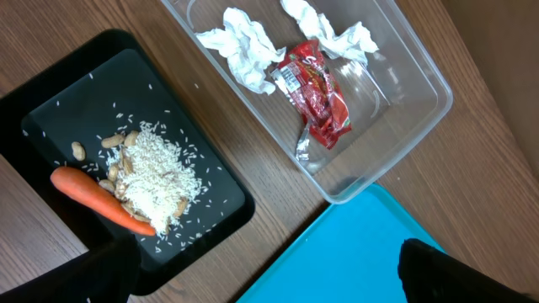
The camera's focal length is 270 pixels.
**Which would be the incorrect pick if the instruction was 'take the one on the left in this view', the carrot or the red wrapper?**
the red wrapper

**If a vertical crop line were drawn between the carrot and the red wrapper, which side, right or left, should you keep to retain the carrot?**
left

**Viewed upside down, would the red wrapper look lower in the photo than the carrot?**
yes

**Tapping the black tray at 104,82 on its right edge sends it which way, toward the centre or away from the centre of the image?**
away from the centre

